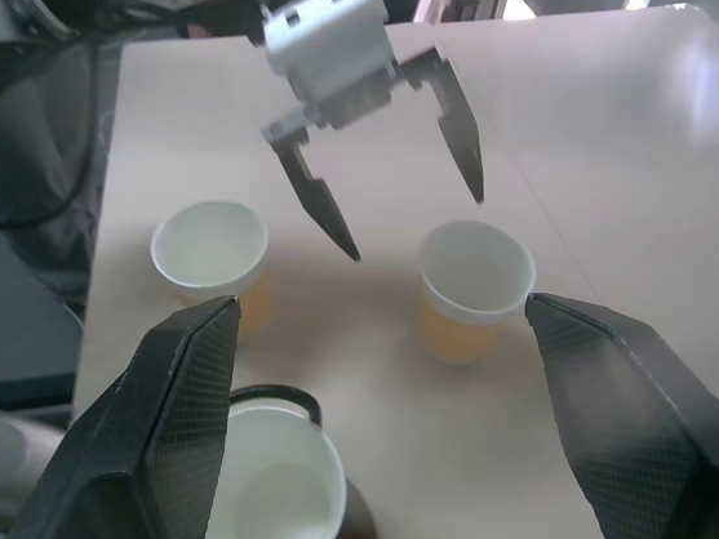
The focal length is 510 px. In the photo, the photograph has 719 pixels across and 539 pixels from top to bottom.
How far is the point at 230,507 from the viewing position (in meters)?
0.29

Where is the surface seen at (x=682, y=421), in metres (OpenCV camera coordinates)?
(0.039, 0.018, 0.063)

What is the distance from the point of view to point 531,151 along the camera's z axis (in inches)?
20.51

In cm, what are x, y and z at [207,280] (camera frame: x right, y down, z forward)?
(-10.7, 0.8, 35.6)

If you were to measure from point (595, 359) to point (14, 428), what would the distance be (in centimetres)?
47.7

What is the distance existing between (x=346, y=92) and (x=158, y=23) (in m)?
0.12

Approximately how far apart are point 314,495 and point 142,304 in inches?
7.55

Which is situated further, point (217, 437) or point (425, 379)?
point (425, 379)

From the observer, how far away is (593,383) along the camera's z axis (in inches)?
3.17

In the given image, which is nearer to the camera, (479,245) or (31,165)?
(479,245)

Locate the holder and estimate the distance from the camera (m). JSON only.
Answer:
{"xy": [270, 488], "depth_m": 0.305}

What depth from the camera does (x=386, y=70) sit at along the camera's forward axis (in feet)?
0.73

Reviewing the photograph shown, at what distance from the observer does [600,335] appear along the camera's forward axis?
0.258ft

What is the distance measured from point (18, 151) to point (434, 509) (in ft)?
3.06

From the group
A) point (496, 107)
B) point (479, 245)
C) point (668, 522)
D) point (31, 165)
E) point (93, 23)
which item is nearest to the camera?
point (668, 522)

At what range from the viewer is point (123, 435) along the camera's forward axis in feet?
0.20

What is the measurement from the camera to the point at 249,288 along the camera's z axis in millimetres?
317

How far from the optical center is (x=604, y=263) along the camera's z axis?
0.43 meters
